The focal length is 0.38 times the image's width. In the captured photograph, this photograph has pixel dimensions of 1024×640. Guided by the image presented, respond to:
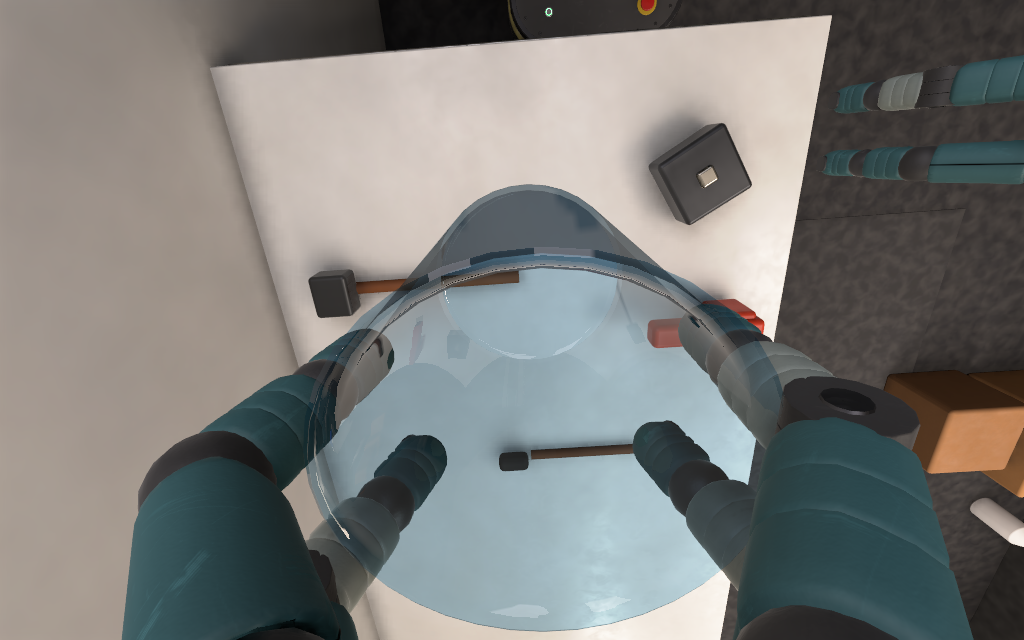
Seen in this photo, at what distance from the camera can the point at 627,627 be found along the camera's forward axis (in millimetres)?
908

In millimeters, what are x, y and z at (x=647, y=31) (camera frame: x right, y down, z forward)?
(162, -344, 498)

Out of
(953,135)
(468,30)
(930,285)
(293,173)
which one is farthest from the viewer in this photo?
(930,285)

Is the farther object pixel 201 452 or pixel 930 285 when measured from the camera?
pixel 930 285

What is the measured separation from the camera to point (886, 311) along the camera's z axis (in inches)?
63.00

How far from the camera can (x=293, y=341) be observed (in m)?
0.65

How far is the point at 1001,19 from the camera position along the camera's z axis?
49.48 inches

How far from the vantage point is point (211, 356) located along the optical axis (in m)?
0.48

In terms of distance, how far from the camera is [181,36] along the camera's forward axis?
47.0 centimetres

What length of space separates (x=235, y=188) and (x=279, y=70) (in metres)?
0.16

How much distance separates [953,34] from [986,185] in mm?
524

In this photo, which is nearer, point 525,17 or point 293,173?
point 293,173

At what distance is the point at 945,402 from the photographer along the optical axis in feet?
4.93

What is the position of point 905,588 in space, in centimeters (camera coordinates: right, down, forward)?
(3.7, 2.6, 4.0)

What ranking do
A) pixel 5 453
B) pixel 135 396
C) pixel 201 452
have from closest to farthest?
pixel 201 452
pixel 5 453
pixel 135 396

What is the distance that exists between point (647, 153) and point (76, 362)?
2.046 feet

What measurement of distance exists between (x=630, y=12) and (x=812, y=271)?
1119 millimetres

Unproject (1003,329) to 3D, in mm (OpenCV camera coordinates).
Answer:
(1927, 37, 1638)

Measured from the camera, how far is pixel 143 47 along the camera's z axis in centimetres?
41.9

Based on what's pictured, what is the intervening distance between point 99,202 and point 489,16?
48.57 inches

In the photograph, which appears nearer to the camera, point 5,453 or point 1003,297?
point 5,453

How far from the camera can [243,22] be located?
58.4 cm

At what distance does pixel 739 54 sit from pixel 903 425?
23.64 inches
